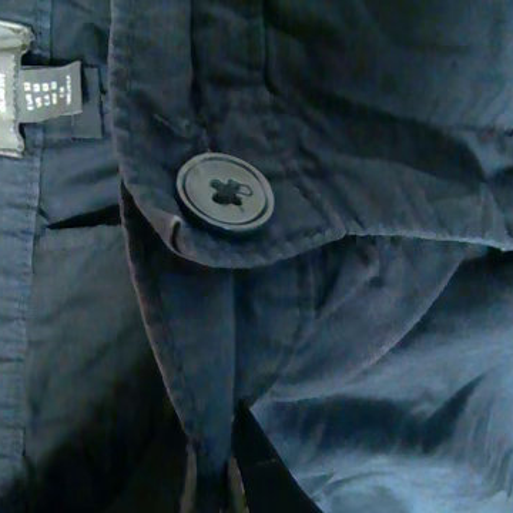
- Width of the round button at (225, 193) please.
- Roughly 3.2 centimeters
